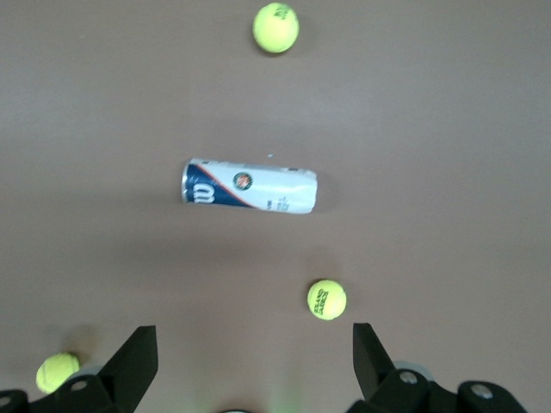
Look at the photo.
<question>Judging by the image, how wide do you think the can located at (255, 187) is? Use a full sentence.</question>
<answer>The span of the can located at (255, 187) from edge to edge is 7.0 centimeters.</answer>
